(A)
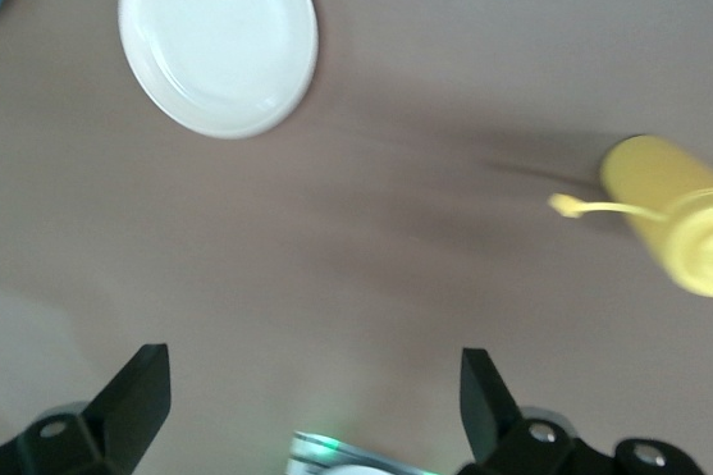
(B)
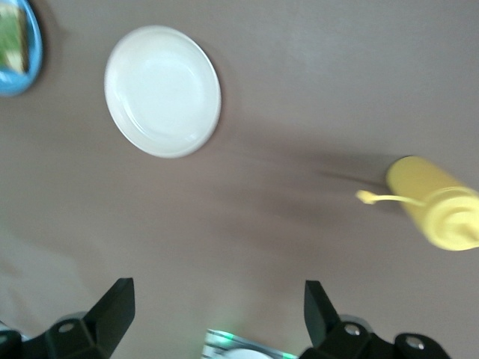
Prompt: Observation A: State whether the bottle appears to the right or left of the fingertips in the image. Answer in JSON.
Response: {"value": "right"}

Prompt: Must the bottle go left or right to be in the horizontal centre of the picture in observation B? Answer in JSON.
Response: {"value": "left"}

